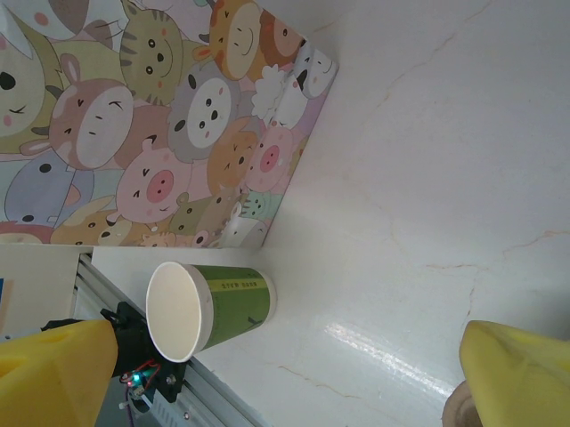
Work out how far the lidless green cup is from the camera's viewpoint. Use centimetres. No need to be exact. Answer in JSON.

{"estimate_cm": 29}

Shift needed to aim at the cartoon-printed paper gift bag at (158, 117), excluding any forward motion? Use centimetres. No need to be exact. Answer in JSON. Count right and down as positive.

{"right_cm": -9, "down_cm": -3}

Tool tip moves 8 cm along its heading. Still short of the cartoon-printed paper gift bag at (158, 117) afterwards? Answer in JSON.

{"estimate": true}

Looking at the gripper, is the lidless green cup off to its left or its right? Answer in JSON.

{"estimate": "left"}

